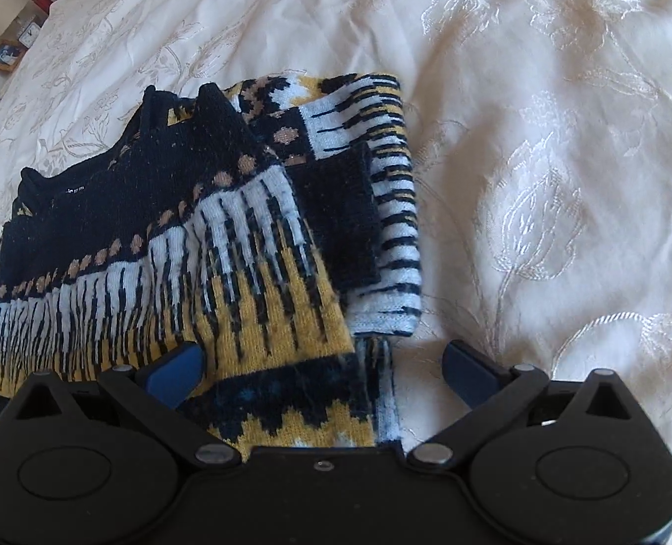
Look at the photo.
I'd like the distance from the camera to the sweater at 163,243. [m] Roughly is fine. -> About 0.18 metres from the camera.
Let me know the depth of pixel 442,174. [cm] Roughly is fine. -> I'd estimate 15 centimetres.
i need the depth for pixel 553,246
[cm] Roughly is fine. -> About 13 centimetres.
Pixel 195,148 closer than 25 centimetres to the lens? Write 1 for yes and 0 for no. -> 1
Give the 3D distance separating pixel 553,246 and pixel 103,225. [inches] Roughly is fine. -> approx 10 inches
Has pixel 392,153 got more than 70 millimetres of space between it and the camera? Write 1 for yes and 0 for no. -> 1
